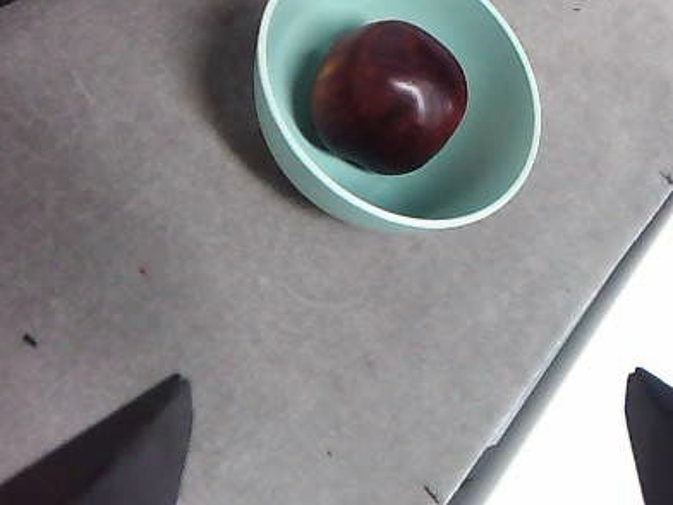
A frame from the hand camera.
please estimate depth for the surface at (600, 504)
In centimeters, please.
33.9cm or so.
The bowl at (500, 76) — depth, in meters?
About 0.329m.
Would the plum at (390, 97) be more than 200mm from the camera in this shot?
Yes
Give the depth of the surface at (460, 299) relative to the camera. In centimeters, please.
The camera is 34.2cm from the surface at (460, 299).
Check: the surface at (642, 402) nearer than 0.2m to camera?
Yes
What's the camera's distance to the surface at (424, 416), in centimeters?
Depth: 32.1cm.
